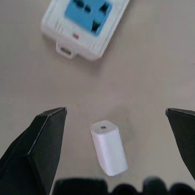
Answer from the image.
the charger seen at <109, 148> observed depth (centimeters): 17.2
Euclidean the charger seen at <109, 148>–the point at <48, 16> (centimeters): 13.7
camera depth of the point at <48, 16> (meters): 0.137
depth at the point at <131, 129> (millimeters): 213
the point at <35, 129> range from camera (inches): 2.7
